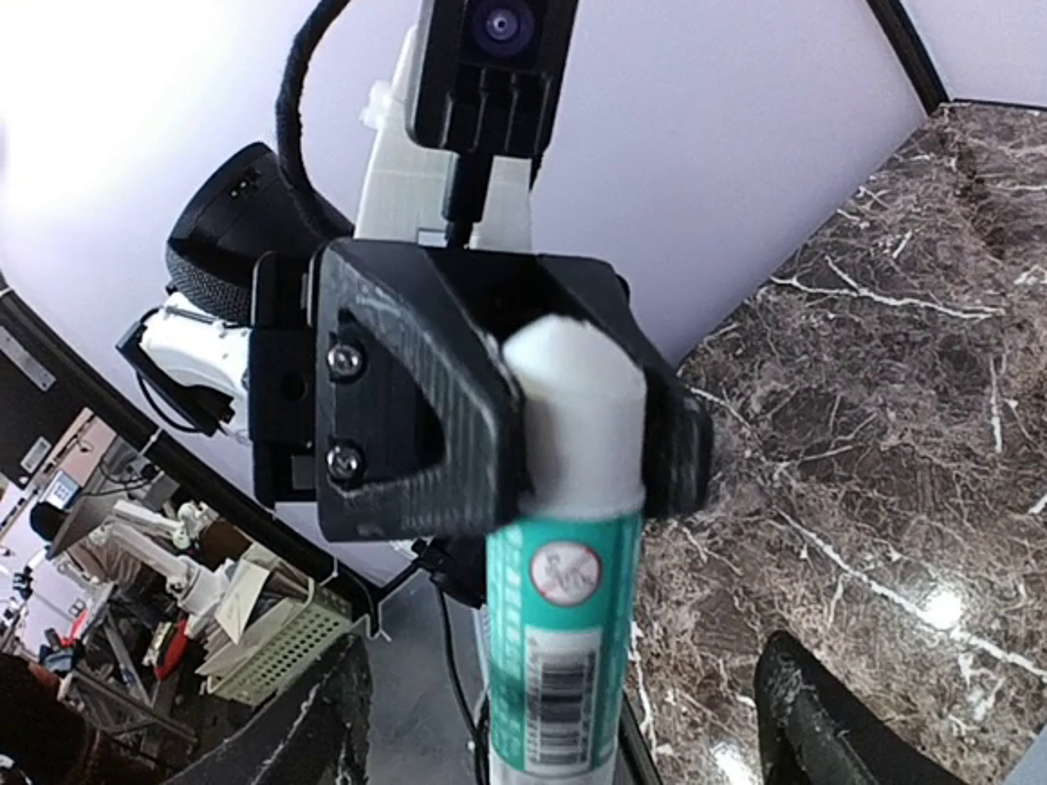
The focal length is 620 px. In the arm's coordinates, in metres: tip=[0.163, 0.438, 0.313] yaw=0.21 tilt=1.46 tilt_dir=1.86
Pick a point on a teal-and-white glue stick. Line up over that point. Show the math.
Teal-and-white glue stick: at (564, 563)
Going straight down, the gripper lands at: (563, 666)
Error right in the image ≈ 0.015 m
Error up in the image ≈ 0.003 m
Image right, in the arm's axes = (cos(yaw), sin(yaw)) = (cos(0.21), sin(0.21)) = (0.978, 0.208)
Image up, in the arm's axes = (-sin(yaw), cos(yaw)) = (-0.208, 0.978)
Move = error right × image right + error up × image up = 0.015 × (0.978, 0.208) + 0.003 × (-0.208, 0.978) = (0.014, 0.006) m
Target = tip + move = (0.163, 0.438) + (0.014, 0.006) = (0.177, 0.444) m
Length of the move = √(0.014² + 0.006²) = 0.015 m
Lined up before moving (within 0.02 m)? 0.015 < 0.02, so yes
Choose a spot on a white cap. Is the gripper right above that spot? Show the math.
White cap: at (583, 387)
Going straight down, the gripper lands at: (563, 666)
Error right in the image ≈ 0.032 m
Error up in the image ≈ 0.014 m
Image right, in the arm's axes = (cos(yaw), sin(yaw)) = (cos(0.21), sin(0.21)) = (0.978, 0.208)
Image up, in the arm's axes = (-sin(yaw), cos(yaw)) = (-0.208, 0.978)
Move = error right × image right + error up × image up = 0.032 × (0.978, 0.208) + 0.014 × (-0.208, 0.978) = (0.028, 0.020) m
Target = tip + move = (0.163, 0.438) + (0.028, 0.020) = (0.191, 0.458) m
Length of the move = √(0.028² + 0.020²) = 0.034 m
Lined up (within 0.02 m)? 0.034 ≥ 0.02, so no
